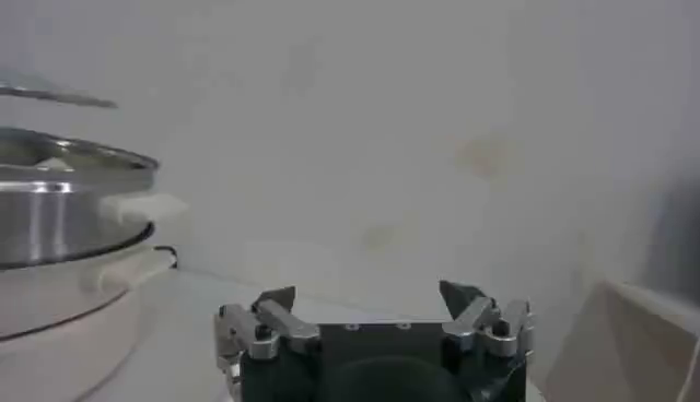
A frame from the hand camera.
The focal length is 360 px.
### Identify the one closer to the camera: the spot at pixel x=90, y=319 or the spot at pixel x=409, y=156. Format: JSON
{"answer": "spot at pixel x=90, y=319"}

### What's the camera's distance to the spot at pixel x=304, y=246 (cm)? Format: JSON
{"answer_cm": 63.9}

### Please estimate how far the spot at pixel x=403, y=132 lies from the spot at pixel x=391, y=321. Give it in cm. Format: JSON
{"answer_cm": 32.9}

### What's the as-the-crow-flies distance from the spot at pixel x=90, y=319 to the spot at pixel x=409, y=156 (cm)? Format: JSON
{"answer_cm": 48.0}

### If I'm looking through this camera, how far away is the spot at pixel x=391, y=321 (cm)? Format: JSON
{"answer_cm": 62.8}

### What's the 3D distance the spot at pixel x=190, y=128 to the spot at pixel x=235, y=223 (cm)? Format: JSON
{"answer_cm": 18.3}

